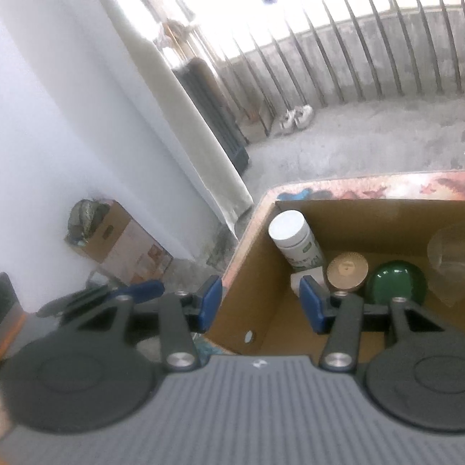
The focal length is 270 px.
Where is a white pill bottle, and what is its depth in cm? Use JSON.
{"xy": [290, 231], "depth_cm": 35.3}
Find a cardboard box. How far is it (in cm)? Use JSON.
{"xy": [127, 252], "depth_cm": 125.9}
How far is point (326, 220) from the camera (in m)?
0.38
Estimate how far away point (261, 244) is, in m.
0.37
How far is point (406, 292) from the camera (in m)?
0.28
